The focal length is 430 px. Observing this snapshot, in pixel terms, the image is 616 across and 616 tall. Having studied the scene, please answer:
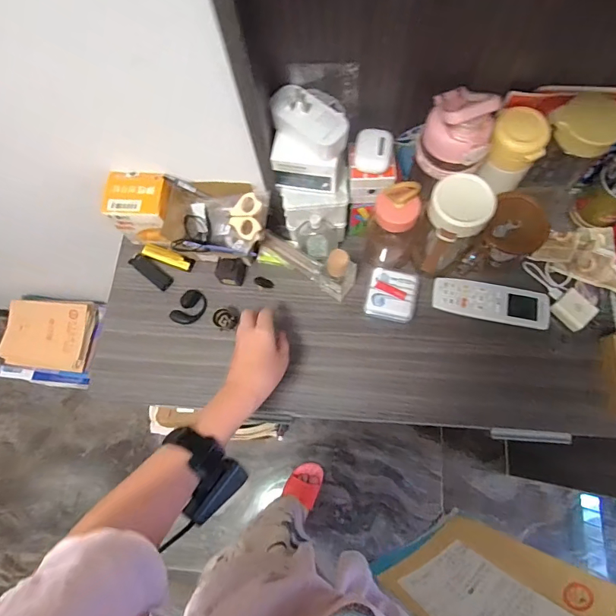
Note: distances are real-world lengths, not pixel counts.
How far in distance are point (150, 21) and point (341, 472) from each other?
4.158 feet

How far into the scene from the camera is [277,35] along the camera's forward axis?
42.5 cm

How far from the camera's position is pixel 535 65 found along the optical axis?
17.41 inches

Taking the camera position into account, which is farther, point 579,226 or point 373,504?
point 373,504

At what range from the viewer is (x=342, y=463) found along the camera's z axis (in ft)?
4.172

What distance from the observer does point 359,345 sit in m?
0.599

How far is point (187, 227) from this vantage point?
2.019 feet

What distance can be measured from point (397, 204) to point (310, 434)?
949 mm

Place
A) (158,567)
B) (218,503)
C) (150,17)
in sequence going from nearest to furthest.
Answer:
1. (158,567)
2. (218,503)
3. (150,17)

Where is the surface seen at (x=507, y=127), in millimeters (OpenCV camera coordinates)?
(226, -204, 472)

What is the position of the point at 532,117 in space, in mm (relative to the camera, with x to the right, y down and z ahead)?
(254, -216, 469)

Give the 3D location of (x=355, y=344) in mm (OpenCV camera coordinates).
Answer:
(68, 51, 599)

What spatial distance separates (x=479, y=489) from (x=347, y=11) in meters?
1.253

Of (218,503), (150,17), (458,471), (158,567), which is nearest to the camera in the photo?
(158,567)

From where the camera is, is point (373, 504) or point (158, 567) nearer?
point (158, 567)

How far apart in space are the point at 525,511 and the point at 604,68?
116.8 centimetres

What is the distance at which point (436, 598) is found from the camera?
1.915 feet

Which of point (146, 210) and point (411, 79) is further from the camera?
point (146, 210)

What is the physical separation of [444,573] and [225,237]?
0.577 m

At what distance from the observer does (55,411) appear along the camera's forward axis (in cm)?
137.5

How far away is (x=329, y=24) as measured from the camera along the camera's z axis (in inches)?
16.27

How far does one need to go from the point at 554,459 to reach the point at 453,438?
299 millimetres

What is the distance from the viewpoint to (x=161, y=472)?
387 millimetres
